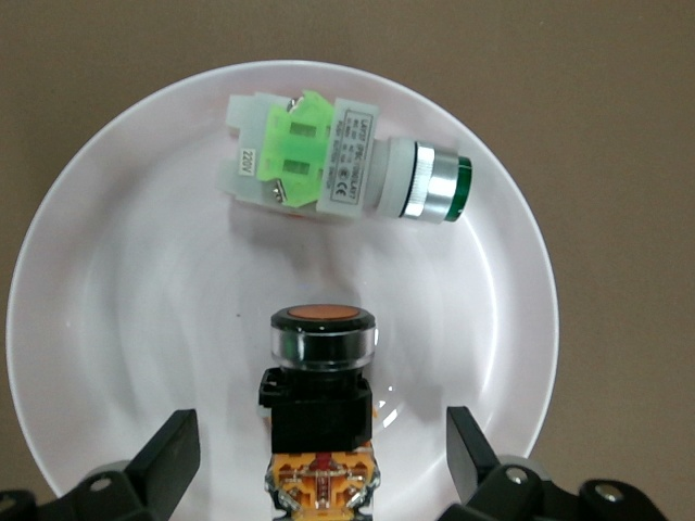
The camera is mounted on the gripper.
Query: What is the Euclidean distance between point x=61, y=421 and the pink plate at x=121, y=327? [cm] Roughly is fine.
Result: 4 cm
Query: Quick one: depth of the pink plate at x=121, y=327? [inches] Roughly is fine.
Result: 6 in
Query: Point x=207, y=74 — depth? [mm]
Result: 137 mm
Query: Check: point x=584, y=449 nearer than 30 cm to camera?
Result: yes
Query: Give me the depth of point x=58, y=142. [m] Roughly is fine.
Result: 0.15 m
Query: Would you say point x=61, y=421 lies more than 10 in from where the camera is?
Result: no
